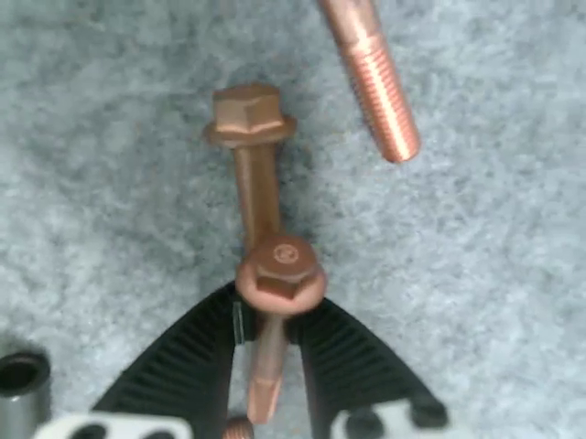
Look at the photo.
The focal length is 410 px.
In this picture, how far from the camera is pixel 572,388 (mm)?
around 143 millimetres

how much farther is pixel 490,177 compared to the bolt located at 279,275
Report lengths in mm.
around 21 millimetres

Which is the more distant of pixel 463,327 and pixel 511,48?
pixel 463,327

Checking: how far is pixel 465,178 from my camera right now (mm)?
around 109 millimetres

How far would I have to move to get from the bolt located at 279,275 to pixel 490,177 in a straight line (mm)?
around 63 millimetres

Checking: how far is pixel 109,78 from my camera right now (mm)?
around 96 millimetres

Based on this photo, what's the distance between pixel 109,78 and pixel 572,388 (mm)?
around 174 millimetres

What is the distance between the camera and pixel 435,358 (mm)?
around 136 millimetres

